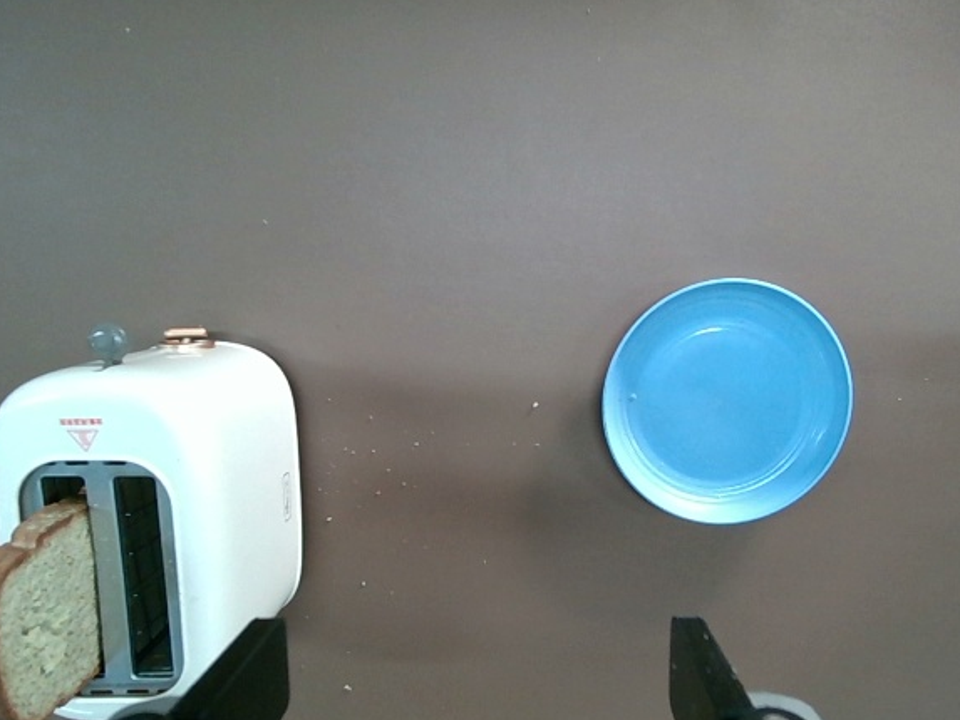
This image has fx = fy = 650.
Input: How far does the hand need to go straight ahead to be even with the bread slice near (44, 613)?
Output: 177 mm
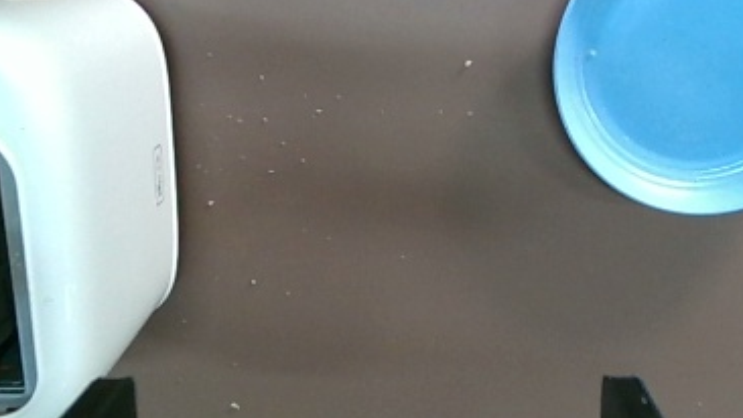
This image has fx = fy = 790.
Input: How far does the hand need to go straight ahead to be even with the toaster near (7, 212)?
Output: 206 mm
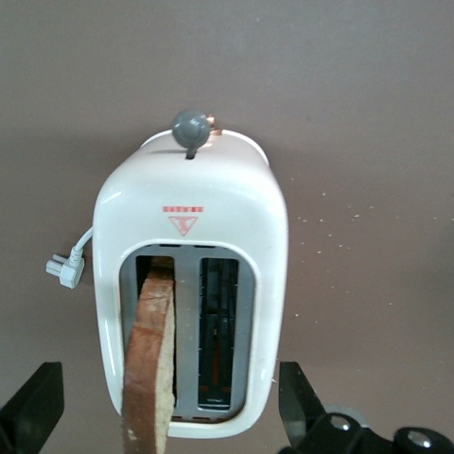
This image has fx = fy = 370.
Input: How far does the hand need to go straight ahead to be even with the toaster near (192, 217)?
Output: 61 mm
